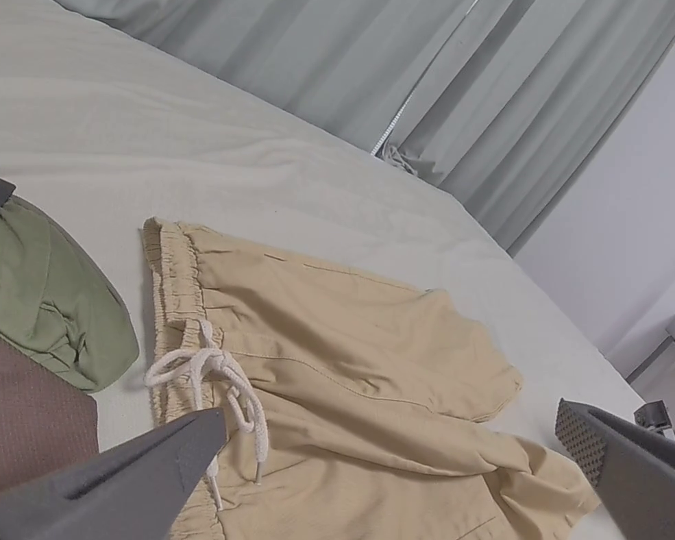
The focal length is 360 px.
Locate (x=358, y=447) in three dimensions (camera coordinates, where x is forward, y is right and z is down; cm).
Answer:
(25.4, 1.3, 13.3)

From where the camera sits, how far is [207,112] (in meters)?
0.68

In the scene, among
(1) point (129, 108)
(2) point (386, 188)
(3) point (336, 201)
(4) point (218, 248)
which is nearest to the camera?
(4) point (218, 248)

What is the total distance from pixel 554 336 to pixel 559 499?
0.63 meters

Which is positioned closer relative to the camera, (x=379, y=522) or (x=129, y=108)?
(x=379, y=522)

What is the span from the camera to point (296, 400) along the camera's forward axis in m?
0.25

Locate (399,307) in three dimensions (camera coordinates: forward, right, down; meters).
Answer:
(0.493, 0.085, 0.053)

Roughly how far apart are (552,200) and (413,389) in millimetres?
2216

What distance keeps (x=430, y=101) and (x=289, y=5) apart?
658 mm

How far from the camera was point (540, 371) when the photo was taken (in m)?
0.59

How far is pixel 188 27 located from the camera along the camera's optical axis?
855 millimetres

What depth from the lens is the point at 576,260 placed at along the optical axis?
6.345 ft

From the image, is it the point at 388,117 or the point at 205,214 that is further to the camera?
the point at 388,117

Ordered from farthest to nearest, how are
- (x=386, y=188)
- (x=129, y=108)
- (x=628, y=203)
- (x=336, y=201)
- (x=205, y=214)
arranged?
(x=628, y=203) > (x=386, y=188) > (x=336, y=201) > (x=129, y=108) > (x=205, y=214)

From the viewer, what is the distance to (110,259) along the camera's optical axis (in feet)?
0.93

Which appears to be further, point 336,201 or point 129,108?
point 336,201

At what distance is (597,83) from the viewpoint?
55.75 inches

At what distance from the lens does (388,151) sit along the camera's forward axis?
1.40 meters

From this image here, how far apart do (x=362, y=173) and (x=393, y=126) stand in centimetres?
46.4

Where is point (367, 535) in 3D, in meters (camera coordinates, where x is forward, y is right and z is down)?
(0.216, 0.016, 0.184)

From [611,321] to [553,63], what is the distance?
1584 mm

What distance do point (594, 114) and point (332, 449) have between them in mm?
2220

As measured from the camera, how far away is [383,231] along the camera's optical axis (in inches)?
28.04
